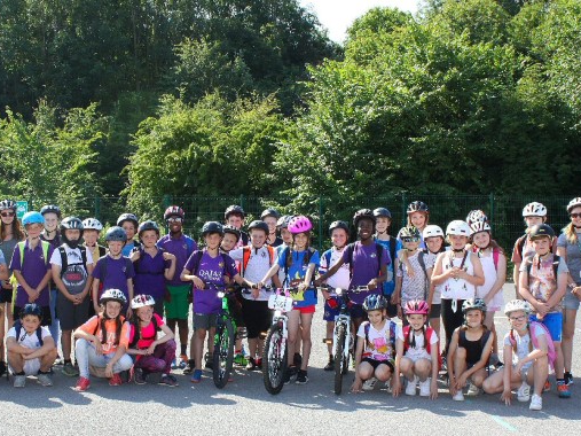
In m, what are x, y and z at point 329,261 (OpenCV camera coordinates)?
(0.44, 0.49, 9.22)

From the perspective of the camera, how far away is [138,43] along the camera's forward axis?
4956 cm

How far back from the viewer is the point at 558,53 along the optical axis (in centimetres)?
2636

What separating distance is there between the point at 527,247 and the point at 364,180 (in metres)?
14.4

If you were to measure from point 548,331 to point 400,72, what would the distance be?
17171 millimetres

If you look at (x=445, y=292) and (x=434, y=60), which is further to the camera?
(x=434, y=60)

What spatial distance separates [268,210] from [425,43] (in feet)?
51.8

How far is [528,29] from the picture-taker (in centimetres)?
3738

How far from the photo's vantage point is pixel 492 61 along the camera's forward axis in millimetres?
25202

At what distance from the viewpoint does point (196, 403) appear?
7857mm

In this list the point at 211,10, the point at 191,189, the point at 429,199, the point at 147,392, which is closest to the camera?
the point at 147,392

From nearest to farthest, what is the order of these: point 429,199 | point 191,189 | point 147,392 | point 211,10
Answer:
point 147,392
point 429,199
point 191,189
point 211,10

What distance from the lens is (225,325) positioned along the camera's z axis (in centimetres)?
861

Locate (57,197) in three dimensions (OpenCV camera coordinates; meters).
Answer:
(-7.09, -0.61, 24.36)

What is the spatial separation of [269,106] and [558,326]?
24.7 meters

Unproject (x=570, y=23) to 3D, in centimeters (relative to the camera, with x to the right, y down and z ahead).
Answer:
(866, -602, 2528)

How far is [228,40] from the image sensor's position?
4725 cm

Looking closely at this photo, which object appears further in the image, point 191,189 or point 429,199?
point 191,189

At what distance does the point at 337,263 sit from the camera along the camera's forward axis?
902cm

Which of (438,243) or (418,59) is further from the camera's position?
(418,59)

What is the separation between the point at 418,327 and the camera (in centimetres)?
842

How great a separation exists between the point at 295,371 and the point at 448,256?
2.11 meters

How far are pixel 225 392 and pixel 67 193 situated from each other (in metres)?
18.5
